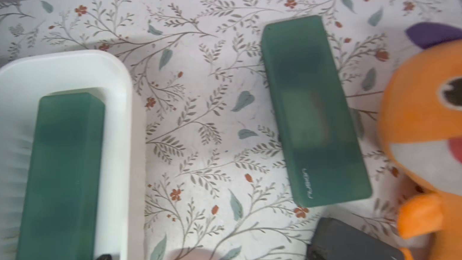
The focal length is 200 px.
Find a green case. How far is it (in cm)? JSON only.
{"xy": [323, 153], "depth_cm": 20.5}
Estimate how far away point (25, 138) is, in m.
0.239
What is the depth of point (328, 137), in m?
0.208
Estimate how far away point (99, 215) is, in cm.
23.4
